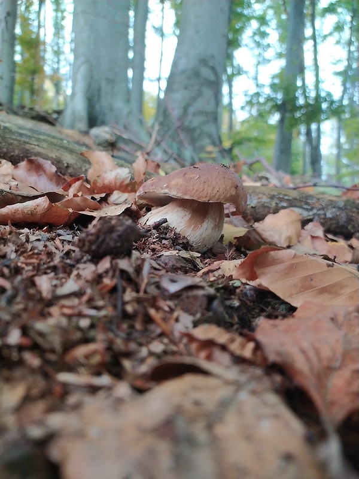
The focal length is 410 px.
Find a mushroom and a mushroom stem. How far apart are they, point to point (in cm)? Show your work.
Mushroom: at (193, 202), depth ≈ 33.7 cm
Mushroom stem: at (191, 221), depth ≈ 33.5 cm
Gap across the image ≈ 1.6 cm
Depth gap = 33.7 − 33.5 = 0.2 cm
Distance = √(gap across the image² + depth gap²) = √(1.6² + 0.2²) = 1.6 cm
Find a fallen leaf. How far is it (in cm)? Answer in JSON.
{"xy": [222, 339], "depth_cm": 18.4}
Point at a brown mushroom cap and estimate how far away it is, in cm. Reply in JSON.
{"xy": [195, 186], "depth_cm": 30.8}
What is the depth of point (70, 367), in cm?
17.1
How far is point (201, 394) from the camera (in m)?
0.161
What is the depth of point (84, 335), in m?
0.182
